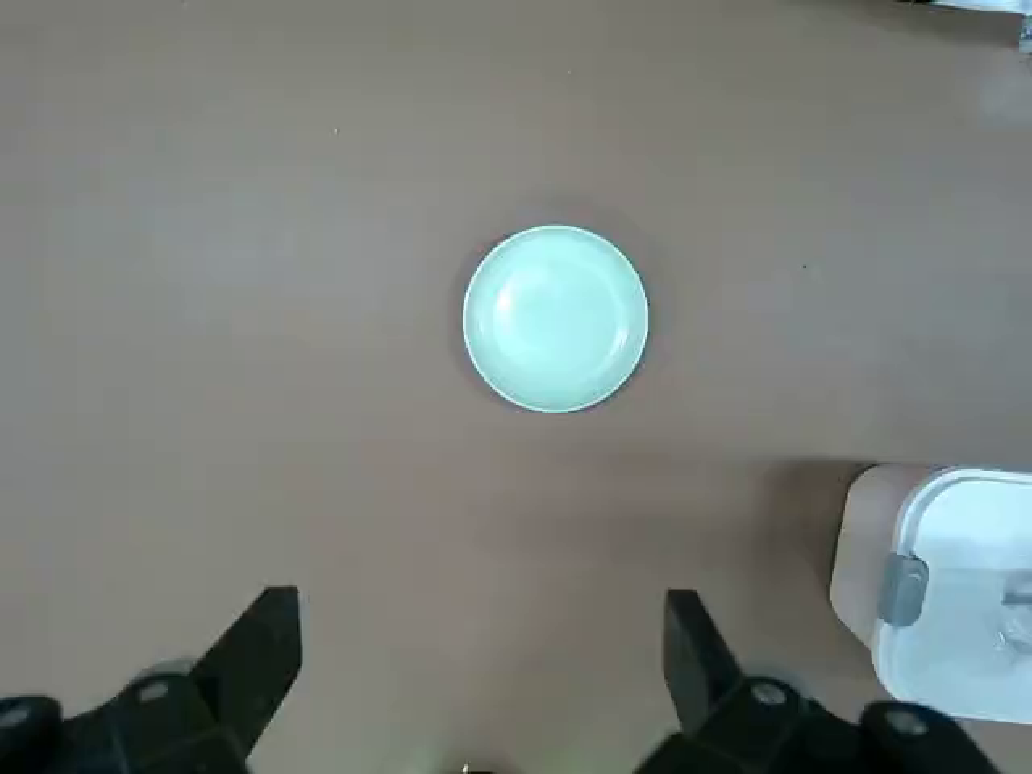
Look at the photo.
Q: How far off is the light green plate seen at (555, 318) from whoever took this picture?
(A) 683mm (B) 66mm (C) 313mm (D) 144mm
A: A
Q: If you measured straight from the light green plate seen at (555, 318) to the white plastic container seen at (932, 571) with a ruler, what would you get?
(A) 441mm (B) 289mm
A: A
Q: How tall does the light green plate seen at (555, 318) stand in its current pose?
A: 21mm.
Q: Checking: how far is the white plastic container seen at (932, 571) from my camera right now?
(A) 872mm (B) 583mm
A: B
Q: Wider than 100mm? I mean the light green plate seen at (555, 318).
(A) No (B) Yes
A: B
